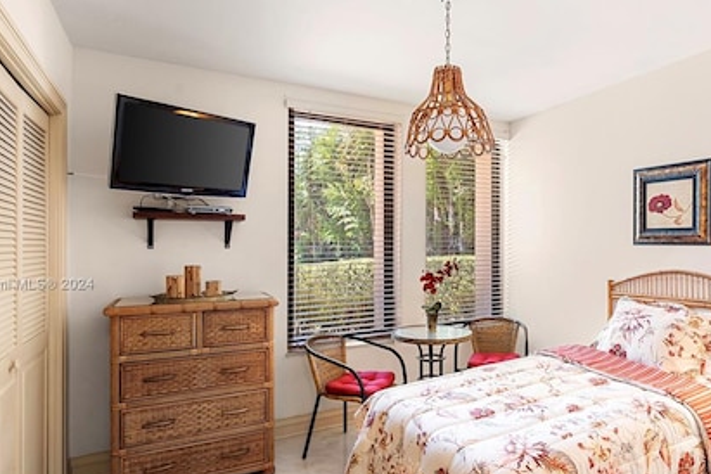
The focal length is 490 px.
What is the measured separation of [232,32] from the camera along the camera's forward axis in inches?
119

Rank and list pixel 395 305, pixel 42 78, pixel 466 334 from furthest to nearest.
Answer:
1. pixel 395 305
2. pixel 466 334
3. pixel 42 78

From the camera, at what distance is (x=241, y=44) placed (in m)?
3.17

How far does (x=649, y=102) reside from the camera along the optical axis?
3.24m

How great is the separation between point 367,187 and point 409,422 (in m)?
2.32

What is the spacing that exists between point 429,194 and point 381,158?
538mm

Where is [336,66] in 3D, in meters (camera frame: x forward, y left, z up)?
(3.46, 0.09, 1.12)

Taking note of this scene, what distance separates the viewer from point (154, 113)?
3063 mm

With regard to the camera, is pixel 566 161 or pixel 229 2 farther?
pixel 566 161

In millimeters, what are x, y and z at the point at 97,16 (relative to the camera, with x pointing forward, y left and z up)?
(2919, 1303, 1124)

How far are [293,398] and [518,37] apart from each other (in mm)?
2872

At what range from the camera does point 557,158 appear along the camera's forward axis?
4022 mm

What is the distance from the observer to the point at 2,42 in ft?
6.71

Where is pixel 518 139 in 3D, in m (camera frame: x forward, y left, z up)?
(4.52, -1.53, 0.90)

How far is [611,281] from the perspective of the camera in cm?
344

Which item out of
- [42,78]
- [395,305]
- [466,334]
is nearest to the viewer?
[42,78]

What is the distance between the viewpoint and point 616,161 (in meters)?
3.48

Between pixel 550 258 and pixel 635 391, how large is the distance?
1937 mm

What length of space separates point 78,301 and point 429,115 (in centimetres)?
238

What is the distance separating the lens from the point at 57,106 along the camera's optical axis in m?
2.92

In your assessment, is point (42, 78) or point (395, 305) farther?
point (395, 305)

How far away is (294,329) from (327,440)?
86 cm
